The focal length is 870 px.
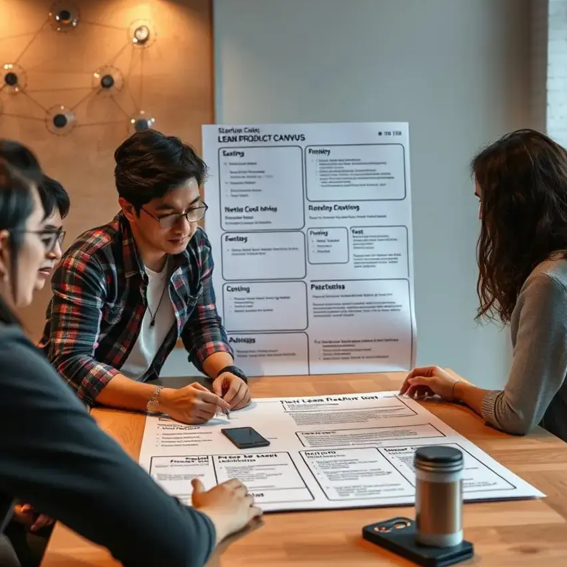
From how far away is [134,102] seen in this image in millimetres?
4229

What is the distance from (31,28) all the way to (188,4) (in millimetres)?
769

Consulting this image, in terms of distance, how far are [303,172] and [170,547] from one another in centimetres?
167

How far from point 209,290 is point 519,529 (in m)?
1.37

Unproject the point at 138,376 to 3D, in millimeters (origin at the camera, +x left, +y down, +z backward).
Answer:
(401, 256, -2392)

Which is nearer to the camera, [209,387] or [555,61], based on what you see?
[209,387]

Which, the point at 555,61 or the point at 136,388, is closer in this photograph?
the point at 136,388

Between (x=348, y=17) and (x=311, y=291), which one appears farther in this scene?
(x=348, y=17)

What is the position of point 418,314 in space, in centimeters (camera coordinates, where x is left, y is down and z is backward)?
(-70, 16, -454)

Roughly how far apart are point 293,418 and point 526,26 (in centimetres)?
318

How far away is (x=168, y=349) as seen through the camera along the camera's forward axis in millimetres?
2482

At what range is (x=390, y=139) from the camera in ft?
8.89

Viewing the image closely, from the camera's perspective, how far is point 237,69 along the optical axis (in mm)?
4306

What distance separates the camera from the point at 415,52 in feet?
14.4

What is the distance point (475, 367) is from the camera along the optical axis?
463 centimetres

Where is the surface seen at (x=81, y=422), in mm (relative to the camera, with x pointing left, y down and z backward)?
(272, 187, -1165)

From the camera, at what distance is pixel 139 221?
2273 mm

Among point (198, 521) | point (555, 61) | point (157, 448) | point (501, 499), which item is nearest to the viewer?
point (198, 521)

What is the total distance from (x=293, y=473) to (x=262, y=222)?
46.1 inches

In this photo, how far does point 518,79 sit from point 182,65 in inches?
68.0

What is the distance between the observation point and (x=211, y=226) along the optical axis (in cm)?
262

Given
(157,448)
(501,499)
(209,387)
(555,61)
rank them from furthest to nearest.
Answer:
(555,61)
(209,387)
(157,448)
(501,499)

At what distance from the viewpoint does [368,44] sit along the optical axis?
436 cm
